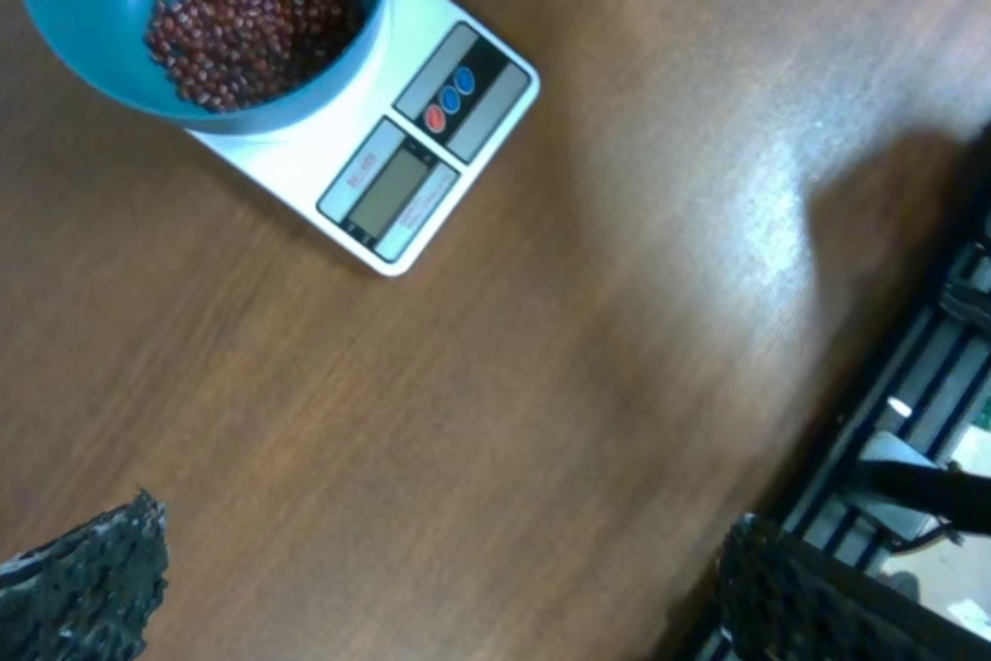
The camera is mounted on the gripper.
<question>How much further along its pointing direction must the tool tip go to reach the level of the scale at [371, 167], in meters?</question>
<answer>0.278 meters</answer>
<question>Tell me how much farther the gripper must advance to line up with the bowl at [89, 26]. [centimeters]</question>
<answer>25.0 centimeters</answer>
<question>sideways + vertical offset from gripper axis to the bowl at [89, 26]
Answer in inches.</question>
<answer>6.9 inches left, then 3.1 inches up</answer>
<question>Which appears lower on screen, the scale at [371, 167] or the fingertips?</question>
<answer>the fingertips</answer>
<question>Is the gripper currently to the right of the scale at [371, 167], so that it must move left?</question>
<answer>yes</answer>
